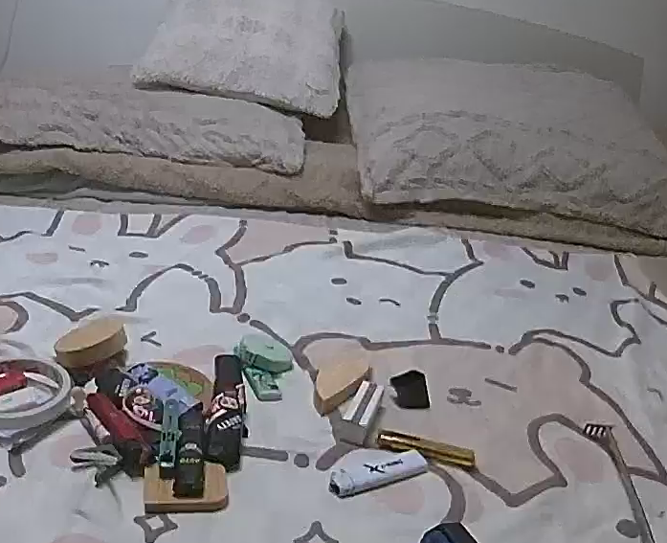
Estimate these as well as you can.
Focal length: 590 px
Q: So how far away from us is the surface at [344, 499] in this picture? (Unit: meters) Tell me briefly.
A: Estimated at 0.379 meters.
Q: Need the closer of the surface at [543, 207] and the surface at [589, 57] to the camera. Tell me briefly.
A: The surface at [543, 207] is closer.
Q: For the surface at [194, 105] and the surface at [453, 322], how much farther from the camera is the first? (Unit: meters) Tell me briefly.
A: By about 0.369 meters.
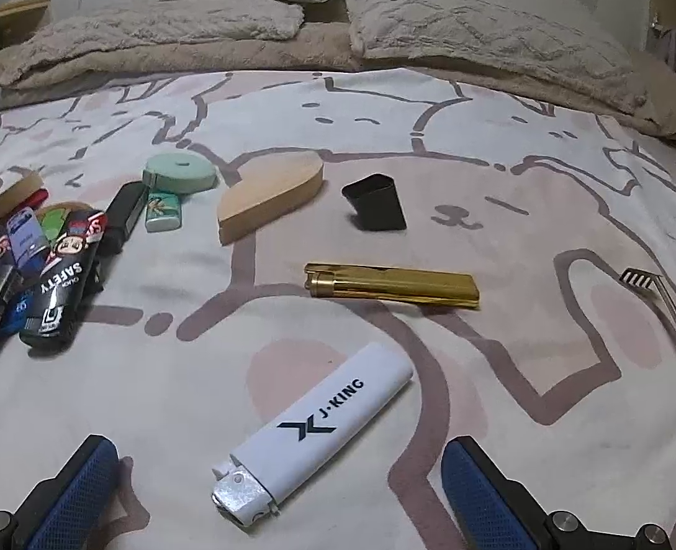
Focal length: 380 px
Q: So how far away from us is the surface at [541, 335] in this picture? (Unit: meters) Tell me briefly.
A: Estimated at 0.154 meters.
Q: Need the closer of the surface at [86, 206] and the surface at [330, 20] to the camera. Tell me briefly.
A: The surface at [86, 206] is closer.
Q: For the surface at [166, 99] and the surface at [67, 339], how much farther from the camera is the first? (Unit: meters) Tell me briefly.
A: By about 0.306 meters.
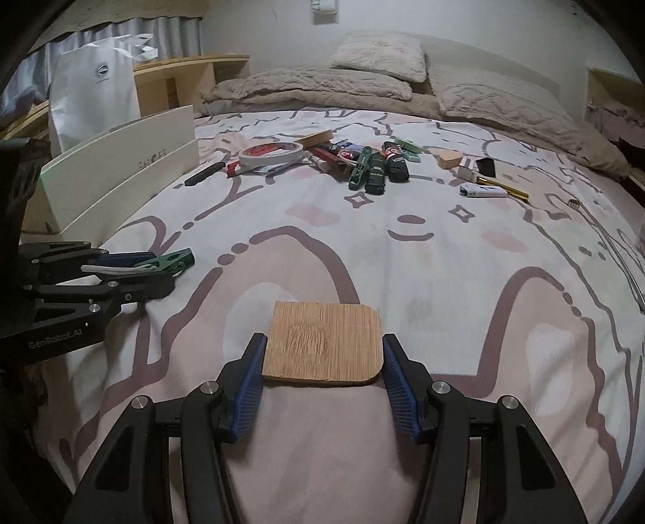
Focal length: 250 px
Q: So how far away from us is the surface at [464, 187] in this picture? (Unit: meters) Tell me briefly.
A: Estimated at 0.234 meters.
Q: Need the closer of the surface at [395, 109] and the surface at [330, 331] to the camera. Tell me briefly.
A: The surface at [330, 331] is closer.
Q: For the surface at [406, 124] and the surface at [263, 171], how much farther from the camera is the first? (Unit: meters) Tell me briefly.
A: By about 0.219 meters.
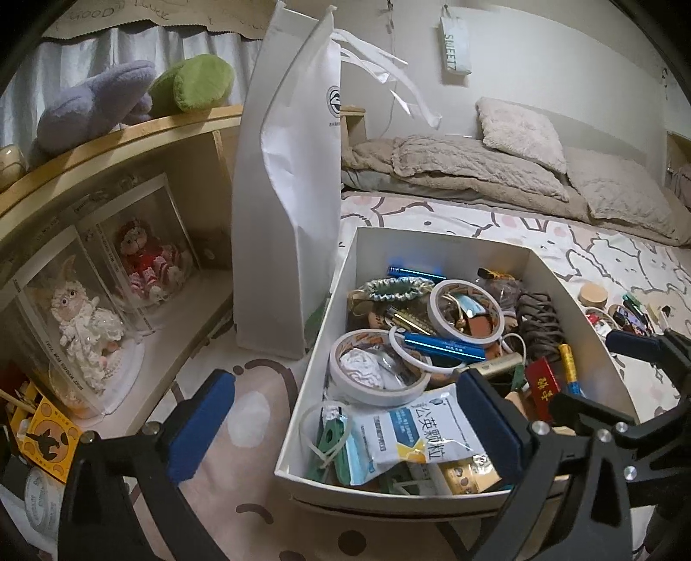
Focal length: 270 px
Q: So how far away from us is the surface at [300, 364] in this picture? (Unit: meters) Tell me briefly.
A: Estimated at 0.306 meters.
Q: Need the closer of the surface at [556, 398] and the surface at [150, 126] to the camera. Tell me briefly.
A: The surface at [556, 398] is closer.
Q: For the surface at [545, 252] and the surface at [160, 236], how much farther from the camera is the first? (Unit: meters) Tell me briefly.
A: By about 0.128 meters.
